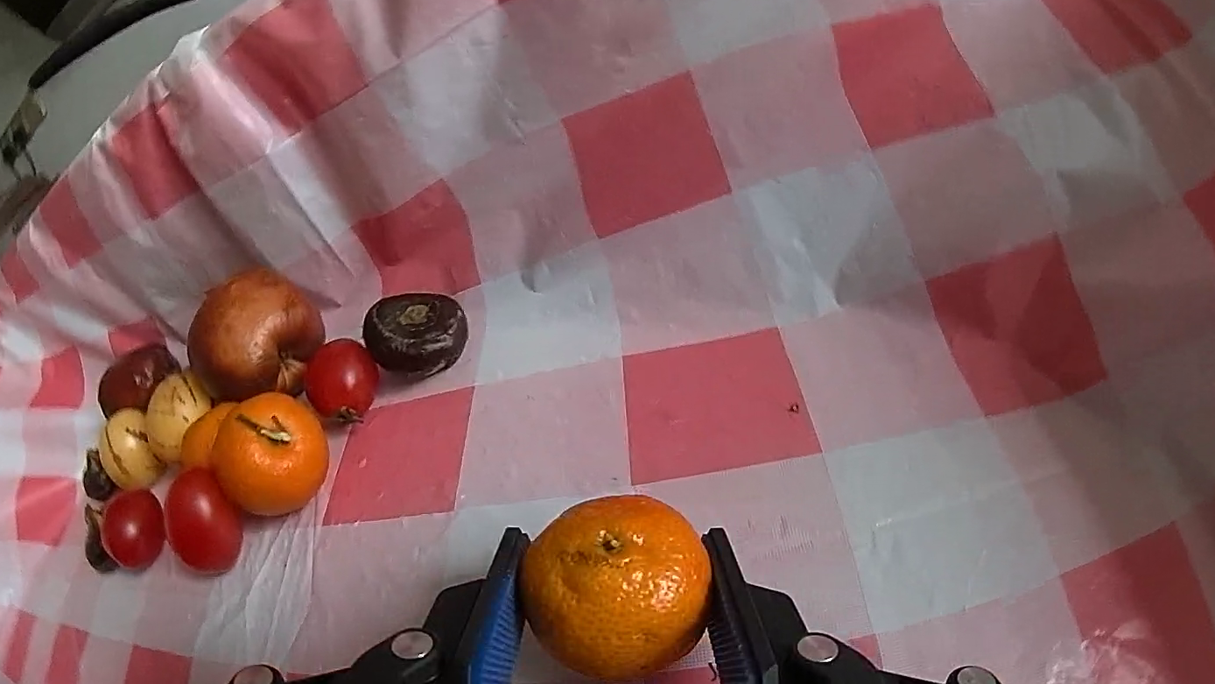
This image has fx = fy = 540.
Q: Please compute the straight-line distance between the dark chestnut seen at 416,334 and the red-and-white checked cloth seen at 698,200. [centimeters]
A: 11.8 cm
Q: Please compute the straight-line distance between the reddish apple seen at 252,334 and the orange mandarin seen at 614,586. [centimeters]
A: 18.9 cm
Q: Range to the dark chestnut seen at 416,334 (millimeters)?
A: 196 mm
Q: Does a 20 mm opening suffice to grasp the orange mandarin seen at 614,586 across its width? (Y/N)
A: N
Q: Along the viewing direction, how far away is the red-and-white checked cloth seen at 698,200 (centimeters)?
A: 19.0 cm
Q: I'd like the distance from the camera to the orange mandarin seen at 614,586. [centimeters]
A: 9.3 cm
